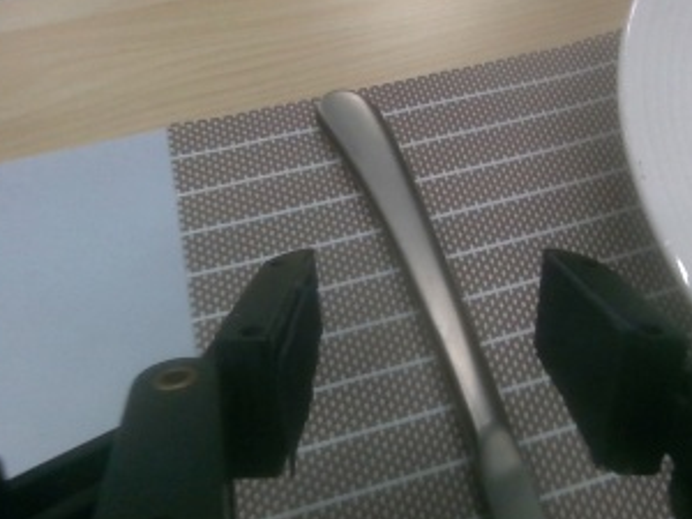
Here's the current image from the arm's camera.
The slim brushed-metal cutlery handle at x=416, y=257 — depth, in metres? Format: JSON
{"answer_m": 0.133}

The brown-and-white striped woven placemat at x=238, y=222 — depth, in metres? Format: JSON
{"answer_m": 0.140}

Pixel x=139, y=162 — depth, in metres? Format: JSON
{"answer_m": 0.148}

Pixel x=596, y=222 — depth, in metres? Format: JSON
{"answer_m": 0.136}

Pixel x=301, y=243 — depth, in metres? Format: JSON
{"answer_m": 0.137}

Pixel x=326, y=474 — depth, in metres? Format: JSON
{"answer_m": 0.116}

